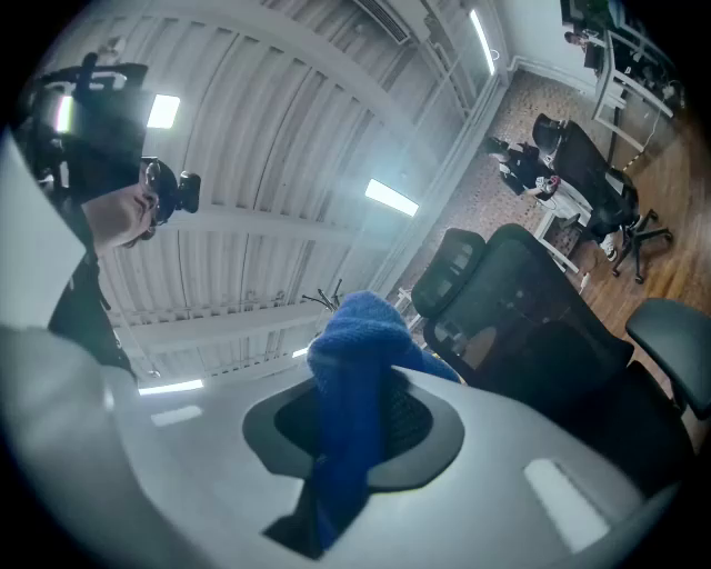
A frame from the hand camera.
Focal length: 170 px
Query: Compare the depth of the point at [343, 179] and the point at [288, 183]; which is closer to the camera? Format: JSON
Result: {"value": "point at [288, 183]"}
Query: the depth at the point at [470, 260]? (in feet) Format: JSON
Result: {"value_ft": 1.5}
Query: how much further is the point at [419, 257] than the point at [323, 189] from the cam
(in feet) Format: JSON
Result: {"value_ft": 3.9}
Query: Is distance camera to the point at [340, 363] smaller than 0.3ft? Format: JSON
Result: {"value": true}
Query: I need to know if the point at [347, 433] is closer than 0.1ft to the camera. Format: JSON
Result: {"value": false}
Query: I want to know how far the point at [470, 260] is from the point at [343, 179]. (in feet) Format: JSON
Result: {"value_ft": 6.3}
Query: How far would I have to move to get from the point at [419, 257] to the point at [288, 183] in a straight line? (in feet) Format: JSON
Result: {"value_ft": 8.1}
Query: How far off is the point at [323, 189] from the point at [340, 363]? (in feet) Format: JSON
Result: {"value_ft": 6.9}
